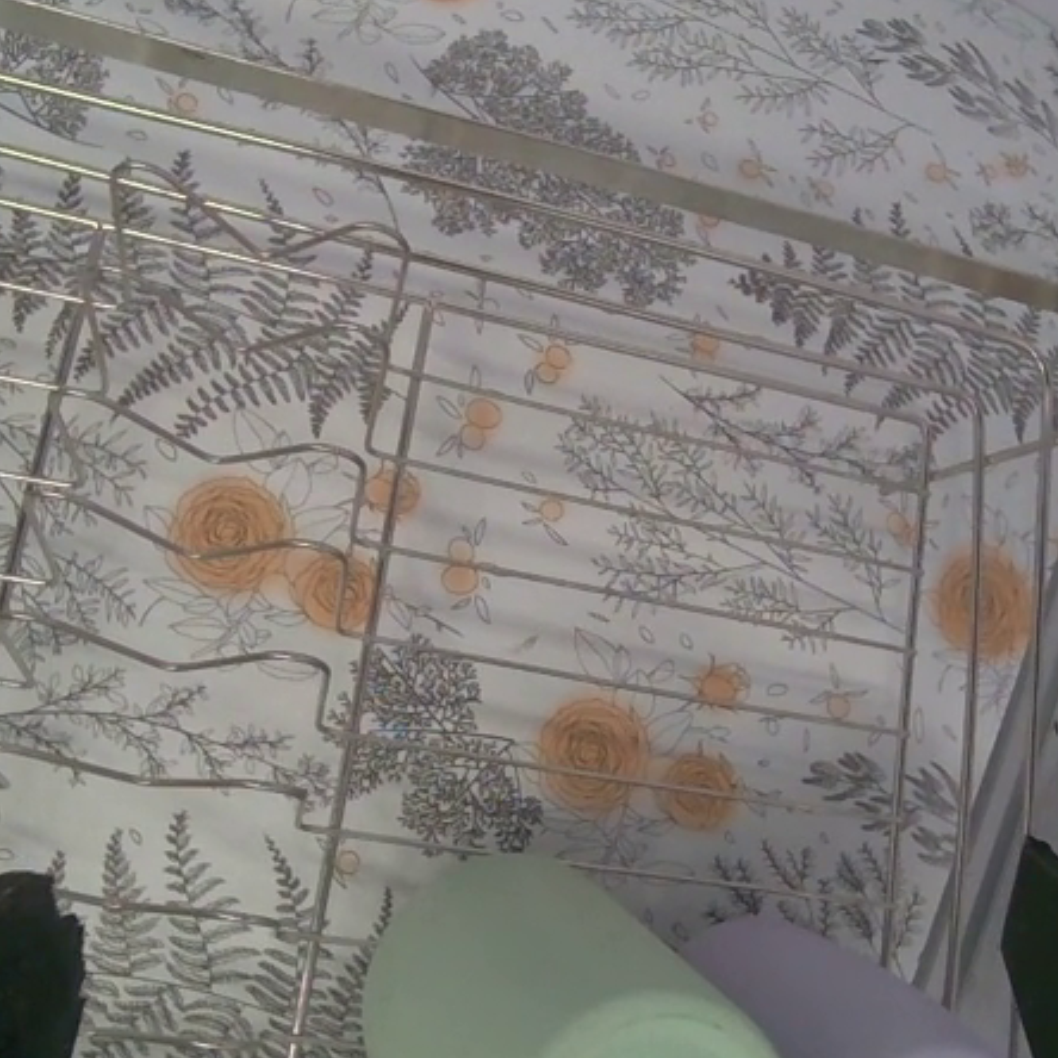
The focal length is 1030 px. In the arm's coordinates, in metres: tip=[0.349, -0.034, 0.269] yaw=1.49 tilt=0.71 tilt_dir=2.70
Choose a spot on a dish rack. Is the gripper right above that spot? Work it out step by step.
Dish rack: pixel (446, 663)
Going straight down, the gripper lands at: (353, 820)
Error right in the picture ≈ 0.030 m
Error up in the picture ≈ 0.053 m
Picture right, in the arm's axes = (cos(yaw), sin(yaw)) = (cos(1.49), sin(1.49)) = (0.081, 0.997)
Picture up, in the arm's axes = (-sin(yaw), cos(yaw)) = (-0.997, 0.081)
Move = error right × picture right + error up × picture up = 0.030 × (0.081, 0.997) + 0.053 × (-0.997, 0.081) = (-0.050, 0.034) m
New position = tip + move = (0.349, -0.034) + (-0.050, 0.034) = (0.299, 0.000) m
Length of the move = √((-0.050)² + 0.034²) = 0.060 m
Lined up (within 0.02 m)? 0.060 ≥ 0.02, so no
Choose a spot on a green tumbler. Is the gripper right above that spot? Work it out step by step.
Green tumbler: pixel (544, 1021)
Going straight down, the gripper lands at: (353, 820)
Error right in the picture ≈ 0.027 m
Error up in the picture ≈ -0.033 m
Picture right, in the arm's axes = (cos(yaw), sin(yaw)) = (cos(1.49), sin(1.49)) = (0.081, 0.997)
Picture up, in the arm's axes = (-sin(yaw), cos(yaw)) = (-0.997, 0.081)
Move = error right × picture right + error up × picture up = 0.027 × (0.081, 0.997) + (-0.033) × (-0.997, 0.081) = (0.035, 0.024) m
New position = tip + move = (0.349, -0.034) + (0.035, 0.024) = (0.384, -0.010) m
Length of the move = √(0.035² + 0.024²) = 0.042 m
Lined up (within 0.02 m)? 0.042 ≥ 0.02, so no
